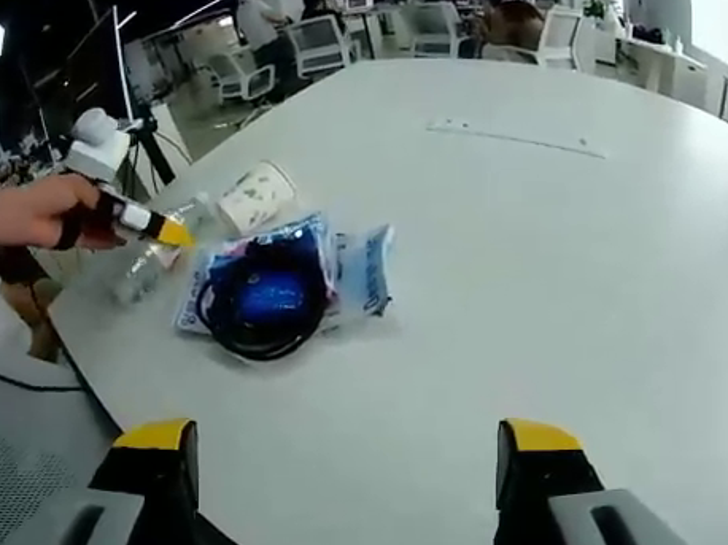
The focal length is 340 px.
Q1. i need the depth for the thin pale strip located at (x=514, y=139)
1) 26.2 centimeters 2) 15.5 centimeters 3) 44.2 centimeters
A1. 3

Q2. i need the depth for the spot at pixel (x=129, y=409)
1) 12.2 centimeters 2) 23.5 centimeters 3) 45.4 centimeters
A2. 2

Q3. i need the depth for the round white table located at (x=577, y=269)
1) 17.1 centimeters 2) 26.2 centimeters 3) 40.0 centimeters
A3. 2

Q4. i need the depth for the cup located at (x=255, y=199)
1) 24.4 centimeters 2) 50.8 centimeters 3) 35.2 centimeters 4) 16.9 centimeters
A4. 3

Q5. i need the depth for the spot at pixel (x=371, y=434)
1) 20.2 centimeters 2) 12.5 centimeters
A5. 1

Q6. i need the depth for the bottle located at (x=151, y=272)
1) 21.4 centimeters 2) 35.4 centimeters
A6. 2

